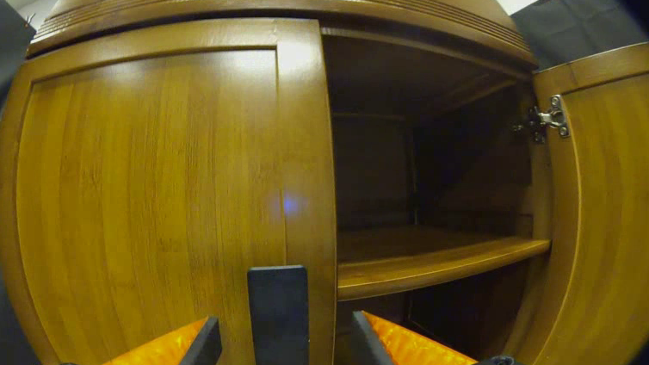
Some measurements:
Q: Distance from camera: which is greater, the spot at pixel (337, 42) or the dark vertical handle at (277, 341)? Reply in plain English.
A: Between the dark vertical handle at (277, 341) and the spot at pixel (337, 42), the one that lies farther from the camera is the spot at pixel (337, 42).
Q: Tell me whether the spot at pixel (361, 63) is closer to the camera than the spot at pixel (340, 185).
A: yes
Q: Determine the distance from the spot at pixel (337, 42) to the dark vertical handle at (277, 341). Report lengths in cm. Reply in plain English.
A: The spot at pixel (337, 42) and the dark vertical handle at (277, 341) sit about 25.8 centimetres from each other.
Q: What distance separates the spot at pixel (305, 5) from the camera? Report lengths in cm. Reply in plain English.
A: The camera sees the spot at pixel (305, 5) at a depth of 18.4 centimetres.
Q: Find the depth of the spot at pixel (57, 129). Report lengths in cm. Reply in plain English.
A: The z-distance from the camera to the spot at pixel (57, 129) is 12.5 centimetres.
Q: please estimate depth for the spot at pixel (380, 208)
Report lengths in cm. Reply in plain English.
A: The camera sees the spot at pixel (380, 208) at a depth of 58.1 centimetres.
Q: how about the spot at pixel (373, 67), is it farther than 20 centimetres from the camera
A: yes
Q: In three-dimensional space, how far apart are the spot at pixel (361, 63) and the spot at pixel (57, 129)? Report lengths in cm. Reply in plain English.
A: The distance from the spot at pixel (361, 63) to the spot at pixel (57, 129) is 29.0 centimetres.
